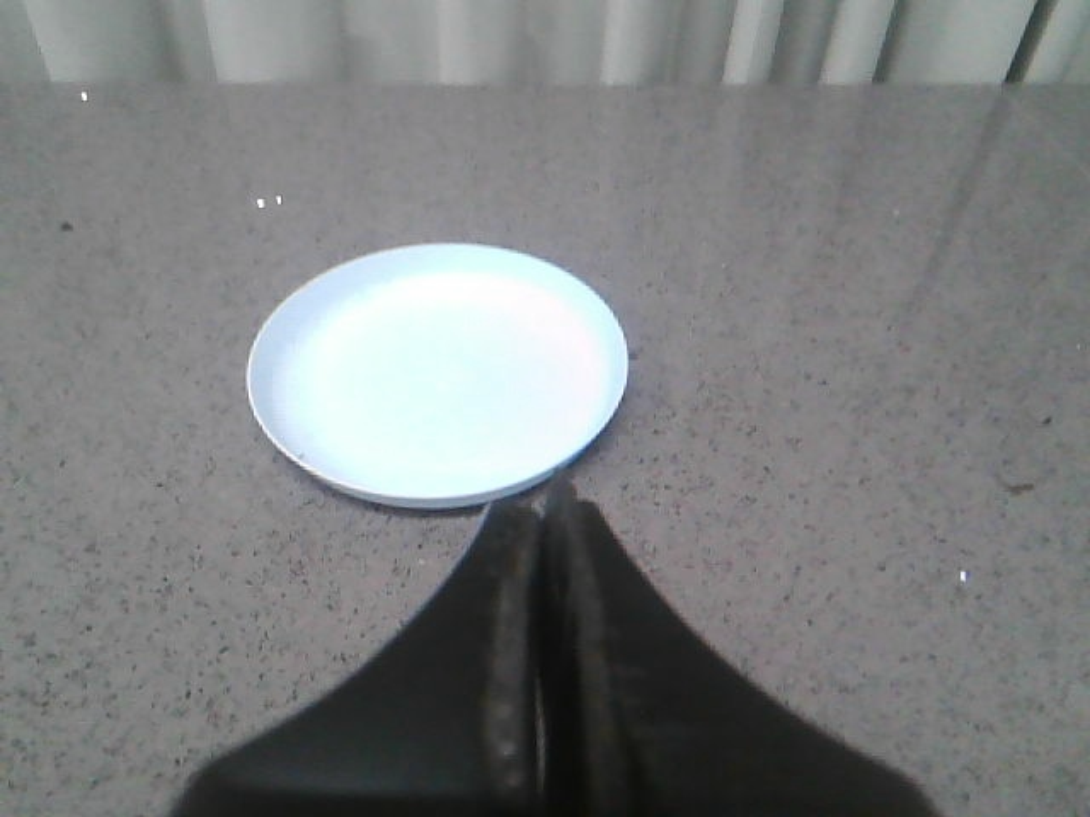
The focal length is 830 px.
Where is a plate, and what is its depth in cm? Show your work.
Pixel: (433, 375)
Edge pixels: (247, 376), (625, 376)
Size in pixels = 625 - 247 = 378 px
Real size ≈ 18.0 cm
Depth = focal length * real size / size in pixels = 830 * 18.0 / 378 = 39.5 cm
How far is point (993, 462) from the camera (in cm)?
39.0
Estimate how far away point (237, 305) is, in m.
0.46
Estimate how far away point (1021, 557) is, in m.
0.35
